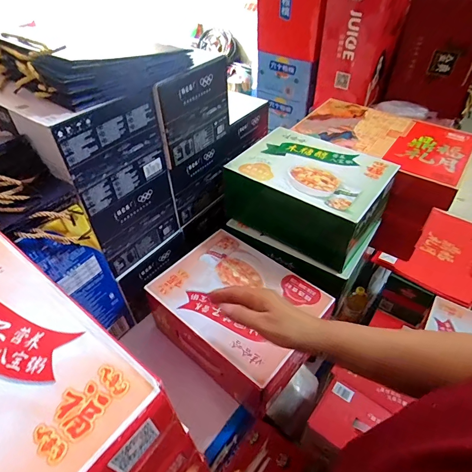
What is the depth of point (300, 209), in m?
0.621
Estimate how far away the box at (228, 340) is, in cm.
62.9
